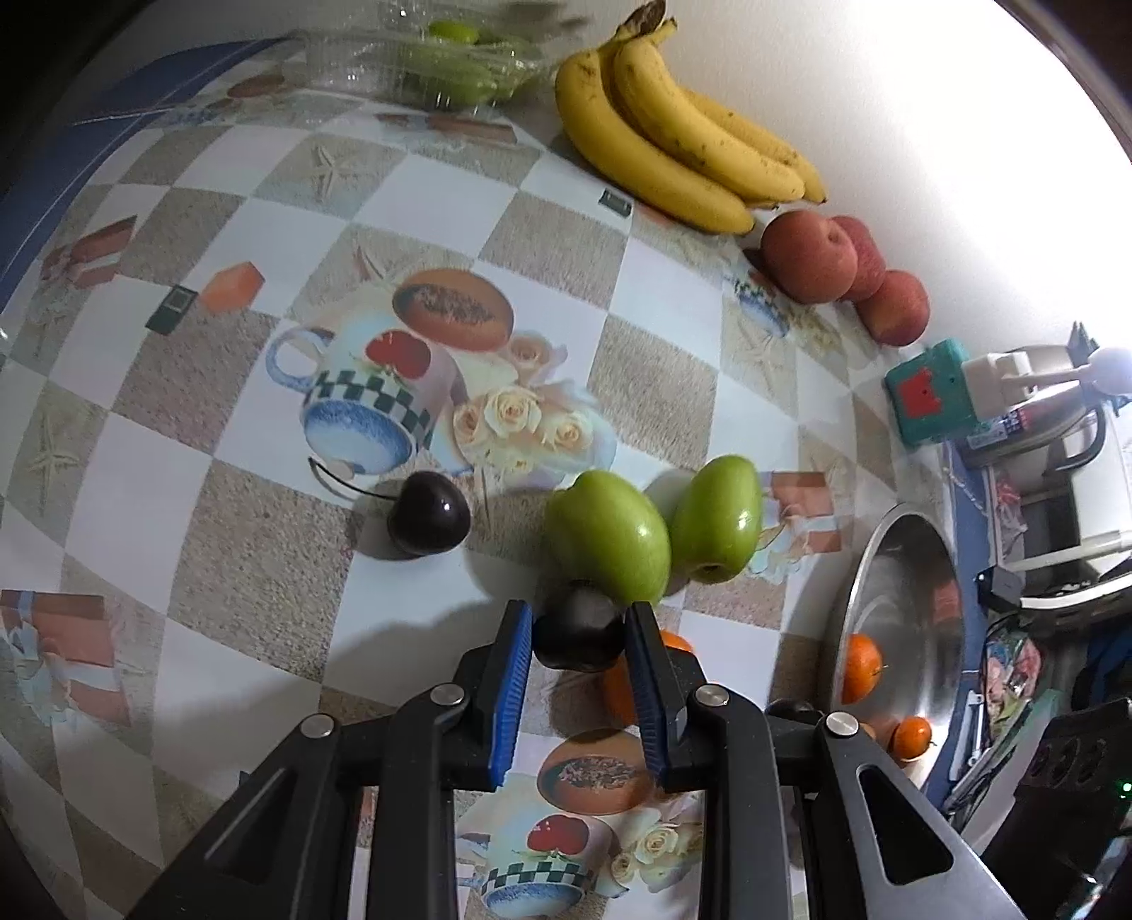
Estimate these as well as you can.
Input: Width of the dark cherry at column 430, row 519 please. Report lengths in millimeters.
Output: 26 mm
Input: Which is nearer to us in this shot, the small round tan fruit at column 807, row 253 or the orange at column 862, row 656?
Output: the orange
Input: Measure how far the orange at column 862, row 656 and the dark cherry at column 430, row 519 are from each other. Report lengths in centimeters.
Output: 21.7 cm
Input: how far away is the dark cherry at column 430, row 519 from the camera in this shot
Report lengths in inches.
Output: 5.1 in
